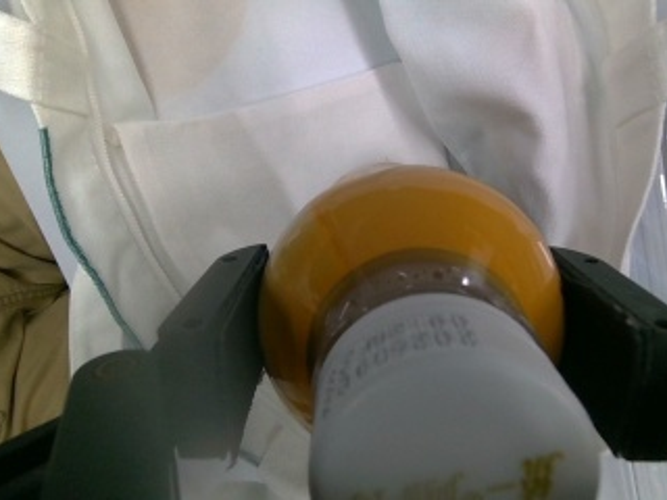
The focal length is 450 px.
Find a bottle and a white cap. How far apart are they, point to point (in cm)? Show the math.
Bottle: pixel (411, 309), depth ≈ 6.3 cm
White cap: pixel (451, 417), depth ≈ 5.3 cm
Offset in the image plane ≈ 1.2 cm
Depth offset = 6.3 − 5.3 = 1.0 cm
Distance = √(offset in the image plane² + depth offset²) = √(1.2² + 1.0²) = 1.6 cm
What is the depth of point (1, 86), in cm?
14.2
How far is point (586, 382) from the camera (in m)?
0.085
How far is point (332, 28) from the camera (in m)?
0.218
